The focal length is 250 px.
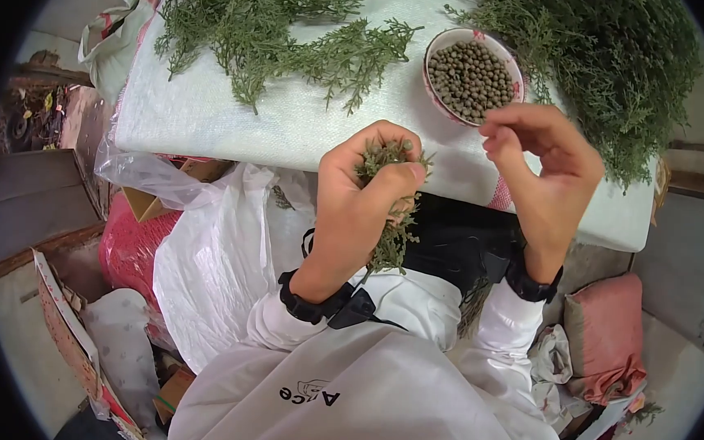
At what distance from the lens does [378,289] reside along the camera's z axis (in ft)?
1.30

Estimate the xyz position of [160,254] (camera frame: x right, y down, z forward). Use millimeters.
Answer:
(-440, 78, 450)

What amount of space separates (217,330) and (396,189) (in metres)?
0.50

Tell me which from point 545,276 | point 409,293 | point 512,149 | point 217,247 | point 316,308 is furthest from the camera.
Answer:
point 217,247

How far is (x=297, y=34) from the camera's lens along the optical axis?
23.9 cm

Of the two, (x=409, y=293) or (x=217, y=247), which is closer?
(x=409, y=293)

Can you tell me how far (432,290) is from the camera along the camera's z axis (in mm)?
418

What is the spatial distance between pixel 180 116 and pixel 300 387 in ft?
1.16

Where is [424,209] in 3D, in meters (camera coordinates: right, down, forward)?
(0.171, -0.024, 0.575)

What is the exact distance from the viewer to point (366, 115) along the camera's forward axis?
25.8cm

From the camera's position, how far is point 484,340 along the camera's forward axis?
0.30 metres

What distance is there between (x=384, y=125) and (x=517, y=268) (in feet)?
0.62

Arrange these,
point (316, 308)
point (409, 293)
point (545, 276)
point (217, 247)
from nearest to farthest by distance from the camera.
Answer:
point (545, 276) < point (316, 308) < point (409, 293) < point (217, 247)

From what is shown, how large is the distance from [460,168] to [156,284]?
61.3 cm

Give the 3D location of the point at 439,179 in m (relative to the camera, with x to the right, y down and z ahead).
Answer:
(0.098, -0.047, 0.271)

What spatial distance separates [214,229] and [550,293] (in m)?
0.57

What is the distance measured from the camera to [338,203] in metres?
0.17

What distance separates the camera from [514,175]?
0.454 feet

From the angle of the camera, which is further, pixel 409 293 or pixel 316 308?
pixel 409 293

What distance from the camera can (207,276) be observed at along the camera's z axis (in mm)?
467

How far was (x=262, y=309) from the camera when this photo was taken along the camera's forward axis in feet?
0.95

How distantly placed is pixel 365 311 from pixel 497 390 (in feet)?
0.66
